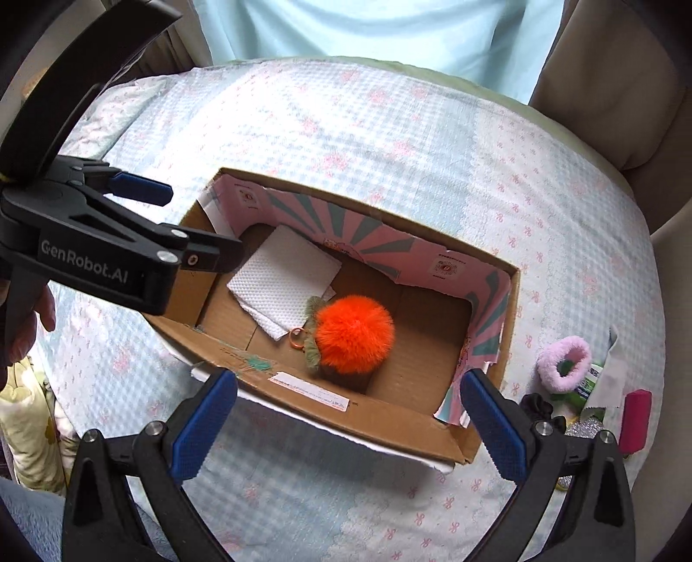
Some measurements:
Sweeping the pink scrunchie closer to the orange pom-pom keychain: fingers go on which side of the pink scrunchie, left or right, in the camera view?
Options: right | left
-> right
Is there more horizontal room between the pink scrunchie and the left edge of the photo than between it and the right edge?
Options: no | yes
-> yes
